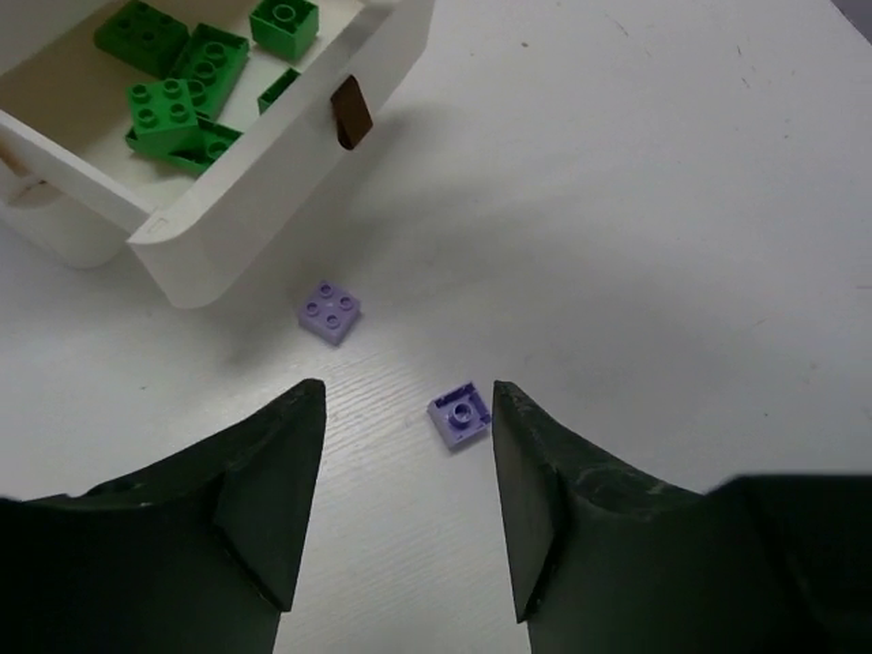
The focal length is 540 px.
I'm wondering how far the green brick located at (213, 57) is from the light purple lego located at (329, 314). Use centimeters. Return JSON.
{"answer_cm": 17.2}
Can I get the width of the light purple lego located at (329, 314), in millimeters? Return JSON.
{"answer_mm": 34}
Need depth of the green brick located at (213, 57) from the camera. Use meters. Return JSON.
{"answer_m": 0.323}
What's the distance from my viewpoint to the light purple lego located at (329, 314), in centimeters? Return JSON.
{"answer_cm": 35.9}
